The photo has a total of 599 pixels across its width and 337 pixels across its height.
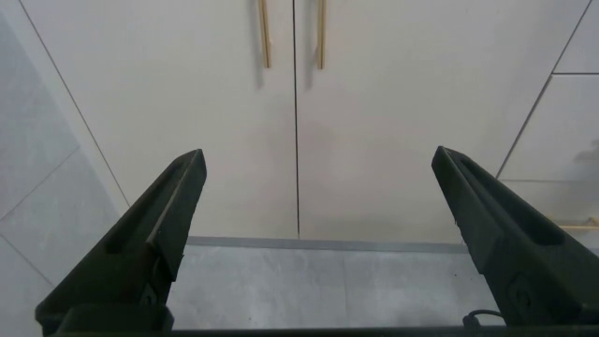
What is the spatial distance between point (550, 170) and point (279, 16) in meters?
0.586

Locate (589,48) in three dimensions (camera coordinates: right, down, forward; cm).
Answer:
(42.3, -17.9, 44.0)

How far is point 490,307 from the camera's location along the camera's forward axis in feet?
2.438

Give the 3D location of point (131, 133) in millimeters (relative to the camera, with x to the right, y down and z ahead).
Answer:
(-309, -72, 569)

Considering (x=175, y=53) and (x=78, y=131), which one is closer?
(x=175, y=53)

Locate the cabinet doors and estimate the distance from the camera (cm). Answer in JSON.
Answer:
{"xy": [302, 122], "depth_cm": 53.8}

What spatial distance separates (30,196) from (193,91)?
322mm

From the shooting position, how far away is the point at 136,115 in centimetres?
54.3

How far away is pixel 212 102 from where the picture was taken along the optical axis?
1.705ft

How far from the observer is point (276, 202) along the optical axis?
67.7cm

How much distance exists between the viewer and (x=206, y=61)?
1.554 ft

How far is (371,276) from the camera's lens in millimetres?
810

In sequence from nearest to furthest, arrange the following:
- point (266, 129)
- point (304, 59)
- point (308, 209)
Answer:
point (304, 59), point (266, 129), point (308, 209)

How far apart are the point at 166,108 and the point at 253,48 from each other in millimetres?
193

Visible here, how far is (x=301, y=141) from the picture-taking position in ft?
1.855

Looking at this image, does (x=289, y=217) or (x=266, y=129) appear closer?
(x=266, y=129)

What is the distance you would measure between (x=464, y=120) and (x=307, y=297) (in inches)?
21.43

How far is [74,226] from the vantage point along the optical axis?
1.985 feet
